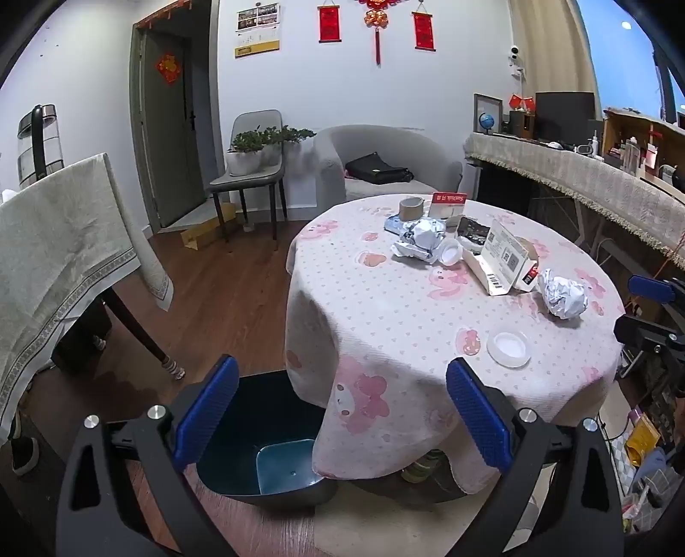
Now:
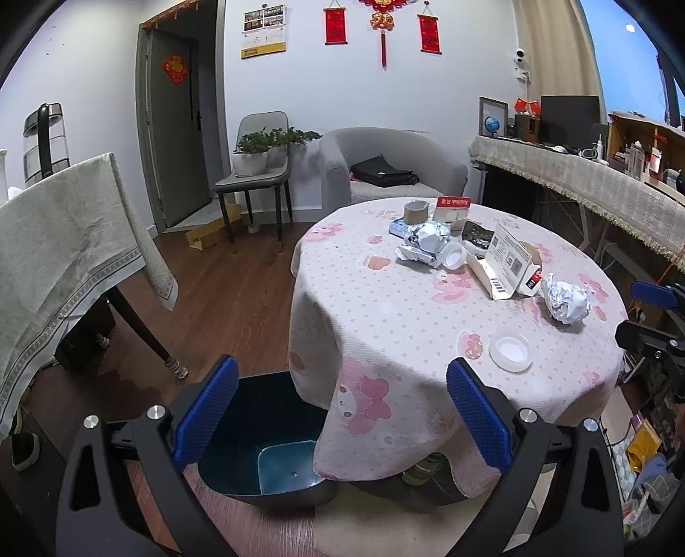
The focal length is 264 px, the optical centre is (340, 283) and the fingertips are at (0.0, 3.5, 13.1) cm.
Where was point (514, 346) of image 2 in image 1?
[512, 342]
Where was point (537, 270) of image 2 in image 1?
[534, 265]
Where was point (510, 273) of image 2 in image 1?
[507, 269]
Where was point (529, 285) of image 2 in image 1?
[526, 281]
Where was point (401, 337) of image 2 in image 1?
[398, 334]
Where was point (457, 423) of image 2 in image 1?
[455, 420]
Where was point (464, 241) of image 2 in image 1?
[460, 237]
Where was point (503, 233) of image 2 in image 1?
[499, 229]
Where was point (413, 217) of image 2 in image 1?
[409, 214]
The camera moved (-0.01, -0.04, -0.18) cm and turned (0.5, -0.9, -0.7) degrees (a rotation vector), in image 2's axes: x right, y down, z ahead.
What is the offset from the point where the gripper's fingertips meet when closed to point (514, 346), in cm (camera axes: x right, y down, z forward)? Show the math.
Same point in image 1: (512, 342)
Lens distortion: too large to triangulate
Depth ≈ 17.5 cm
Right of the camera ≈ 14.1 cm
Down from the camera ≈ 5.1 cm
Offset = (right, down, depth) - fingertips = (14.1, 5.1, 17.5) - (0.0, 3.5, 13.1) = (14.1, 1.6, 4.4) cm
Between the fingers? no
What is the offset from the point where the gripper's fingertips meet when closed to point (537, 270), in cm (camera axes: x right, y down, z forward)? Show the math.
Same point in image 1: (534, 265)
Lens distortion: too large to triangulate
Depth ≈ 23.5 cm
Right of the camera ≈ 22.2 cm
Down from the camera ≈ -1.5 cm
Offset = (right, down, depth) - fingertips = (22.2, -1.5, 23.5) - (0.0, 3.5, 13.1) = (22.2, -5.0, 10.4) cm
Between the fingers? no
